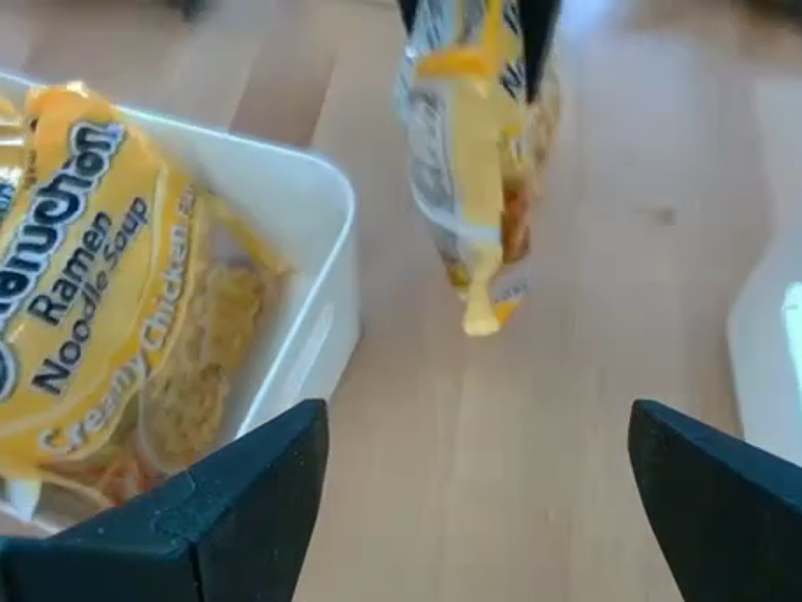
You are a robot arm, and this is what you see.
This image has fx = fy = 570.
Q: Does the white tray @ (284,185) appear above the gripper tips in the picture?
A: Yes
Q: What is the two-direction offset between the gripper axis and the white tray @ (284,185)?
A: 6.1 cm left / 3.1 cm up
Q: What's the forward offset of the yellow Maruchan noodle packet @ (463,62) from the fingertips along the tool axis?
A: 7.6 cm
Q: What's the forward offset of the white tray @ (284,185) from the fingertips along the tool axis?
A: 11.5 cm
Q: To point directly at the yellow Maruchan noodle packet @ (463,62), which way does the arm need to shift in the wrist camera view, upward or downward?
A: Up
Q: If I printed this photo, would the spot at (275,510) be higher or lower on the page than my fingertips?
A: Lower
